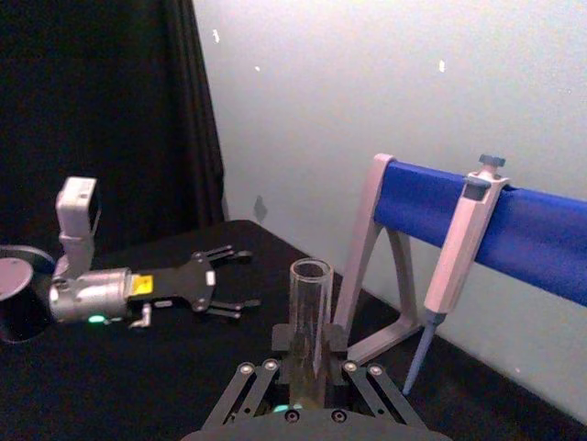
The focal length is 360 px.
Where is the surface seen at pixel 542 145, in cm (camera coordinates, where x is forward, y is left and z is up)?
(35.5, -24.9, 7.4)

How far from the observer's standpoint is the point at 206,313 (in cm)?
40.9

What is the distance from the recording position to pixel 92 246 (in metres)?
0.36

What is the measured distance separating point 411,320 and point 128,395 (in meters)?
0.39

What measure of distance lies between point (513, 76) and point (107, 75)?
833 millimetres

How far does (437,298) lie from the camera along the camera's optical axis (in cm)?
30.6

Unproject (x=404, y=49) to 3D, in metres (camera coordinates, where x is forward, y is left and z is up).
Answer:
(0.453, -0.142, 0.216)

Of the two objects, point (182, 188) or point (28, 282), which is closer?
point (28, 282)

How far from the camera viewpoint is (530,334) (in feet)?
1.36

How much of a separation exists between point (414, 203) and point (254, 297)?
0.36 meters

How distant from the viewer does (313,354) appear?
14.2 cm

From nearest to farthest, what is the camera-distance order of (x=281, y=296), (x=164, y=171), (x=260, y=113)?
(x=281, y=296) → (x=260, y=113) → (x=164, y=171)

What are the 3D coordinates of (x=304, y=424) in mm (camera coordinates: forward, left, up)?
(97, -4, -55)

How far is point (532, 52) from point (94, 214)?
17.46 inches

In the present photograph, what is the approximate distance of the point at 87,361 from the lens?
49.4 cm

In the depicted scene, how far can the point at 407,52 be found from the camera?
0.45m

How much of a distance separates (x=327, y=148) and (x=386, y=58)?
18.7cm

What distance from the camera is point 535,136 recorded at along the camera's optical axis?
1.173 feet

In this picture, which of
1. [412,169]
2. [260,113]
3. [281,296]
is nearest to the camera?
[412,169]

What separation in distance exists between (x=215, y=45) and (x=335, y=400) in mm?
901

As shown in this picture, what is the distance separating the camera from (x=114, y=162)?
2.919 ft

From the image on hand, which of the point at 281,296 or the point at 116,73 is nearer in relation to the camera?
the point at 281,296

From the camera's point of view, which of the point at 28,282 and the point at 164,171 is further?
the point at 164,171
